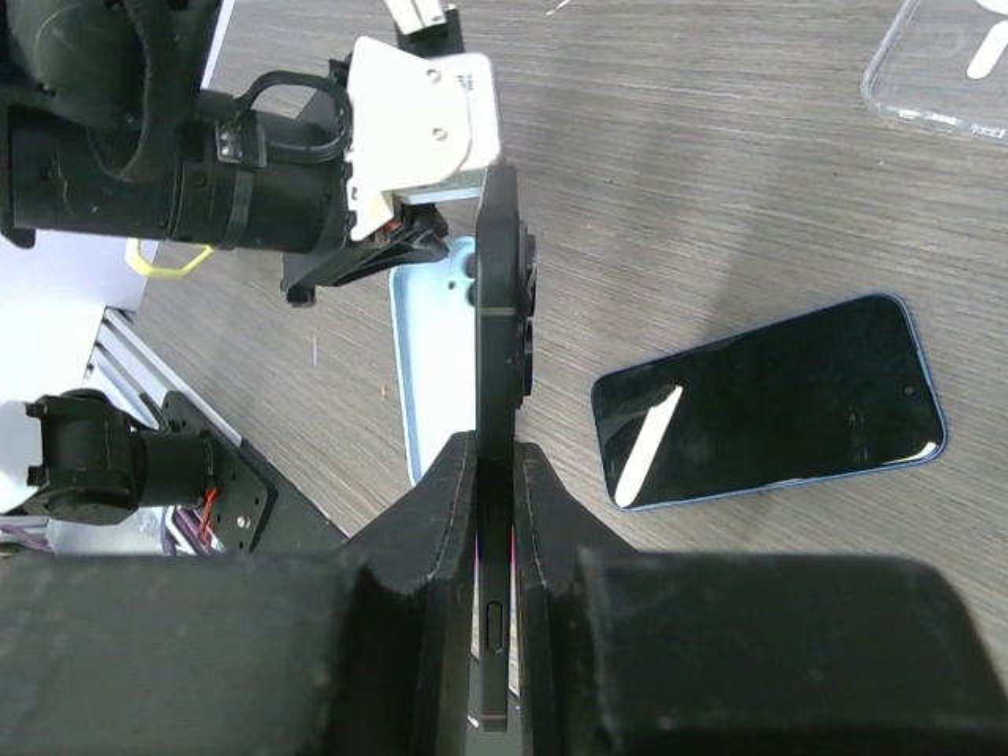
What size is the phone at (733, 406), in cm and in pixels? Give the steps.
Real span ≈ 14.4 cm
Endpoints: (597, 431), (927, 373)
Span in the image = √((927 - 597)² + (431 - 373)²) = 335 px
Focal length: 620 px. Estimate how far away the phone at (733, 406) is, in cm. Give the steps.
Distance from the camera = focal length × real span / span in the image = 620 × 14.4 / 335 = 26.7 cm
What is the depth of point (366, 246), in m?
0.24
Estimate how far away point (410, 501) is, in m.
0.10
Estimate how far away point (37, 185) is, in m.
0.20
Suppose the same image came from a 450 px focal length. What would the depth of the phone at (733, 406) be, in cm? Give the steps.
Distance from the camera = focal length × real span / span in the image = 450 × 14.4 / 335 = 19.3 cm
